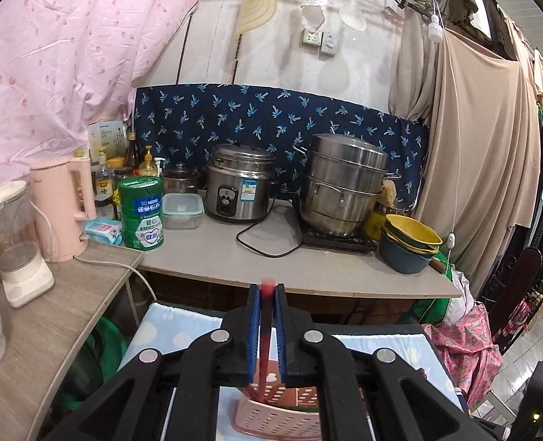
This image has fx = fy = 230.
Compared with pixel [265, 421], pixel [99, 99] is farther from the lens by 449 millimetres.
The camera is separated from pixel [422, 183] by 962 millimetres.
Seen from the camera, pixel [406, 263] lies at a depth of 688 millimetres.
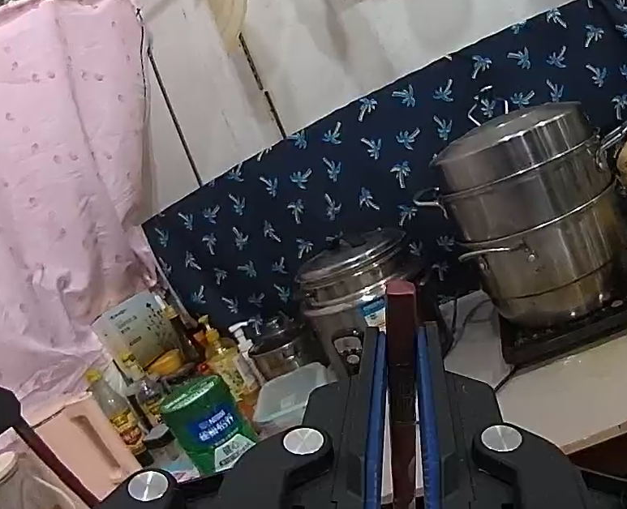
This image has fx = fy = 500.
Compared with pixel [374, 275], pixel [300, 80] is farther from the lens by 323 millimetres.
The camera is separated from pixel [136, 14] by 1266 millimetres.
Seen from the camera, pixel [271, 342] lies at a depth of 1174 millimetres.
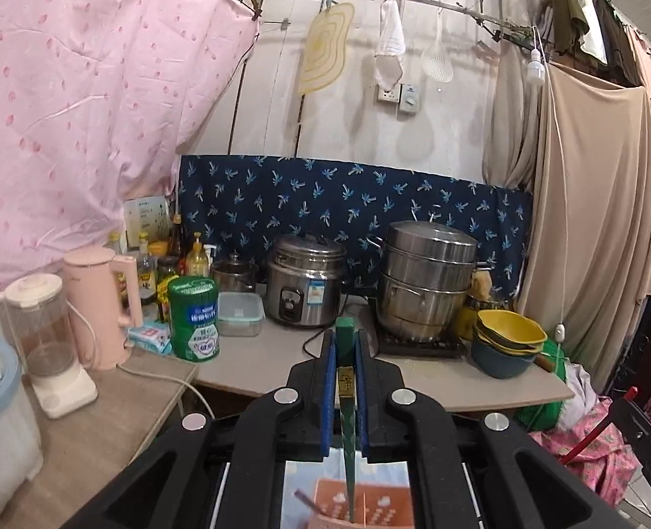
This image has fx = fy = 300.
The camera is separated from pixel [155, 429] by 409 millimetres.
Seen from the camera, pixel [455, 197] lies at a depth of 1061 millimetres.
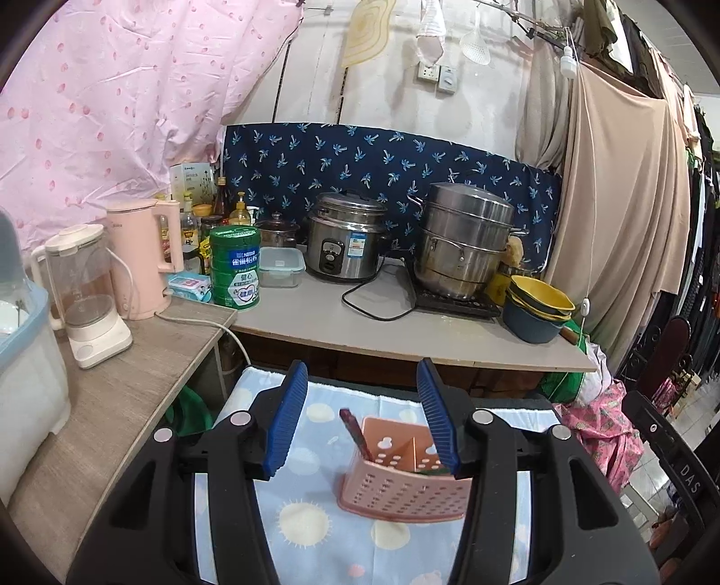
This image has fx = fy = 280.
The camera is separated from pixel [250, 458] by 62 millimetres.
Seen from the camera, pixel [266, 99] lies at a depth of 949 millimetres.
